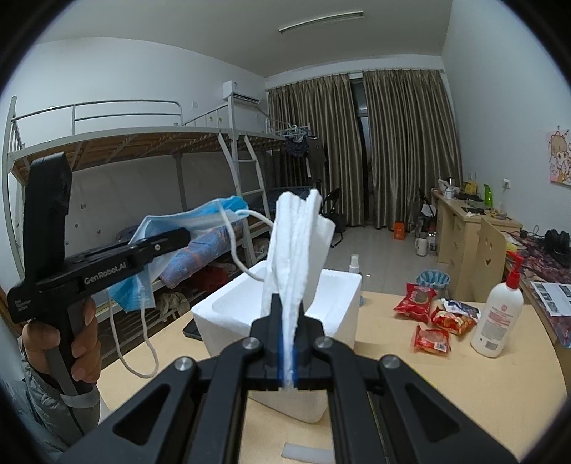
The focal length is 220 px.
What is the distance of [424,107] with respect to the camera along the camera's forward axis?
2.399 meters

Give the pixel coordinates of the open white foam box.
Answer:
(343,286)

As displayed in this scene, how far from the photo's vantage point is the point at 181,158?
7.757 ft

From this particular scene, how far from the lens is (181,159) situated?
238.1 centimetres

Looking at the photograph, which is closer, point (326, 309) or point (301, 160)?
point (326, 309)

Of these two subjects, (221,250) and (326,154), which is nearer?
(221,250)

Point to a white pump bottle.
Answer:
[498, 314]

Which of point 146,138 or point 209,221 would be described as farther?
point 146,138

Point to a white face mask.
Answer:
(298, 246)

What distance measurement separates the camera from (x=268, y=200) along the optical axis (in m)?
3.429

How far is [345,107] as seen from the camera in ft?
9.995

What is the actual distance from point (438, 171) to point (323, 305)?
350.1cm

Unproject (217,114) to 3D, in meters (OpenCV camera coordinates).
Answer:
(-1.012, -1.914, 2.726)

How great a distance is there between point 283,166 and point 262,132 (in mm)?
781

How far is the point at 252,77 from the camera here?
3205 mm

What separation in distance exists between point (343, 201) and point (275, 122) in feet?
6.437

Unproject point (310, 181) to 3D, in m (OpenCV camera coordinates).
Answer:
(0.427, -1.070, 3.707)

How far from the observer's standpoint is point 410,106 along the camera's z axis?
2.513 metres

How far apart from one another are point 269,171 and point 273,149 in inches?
20.26

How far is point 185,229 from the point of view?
180 mm
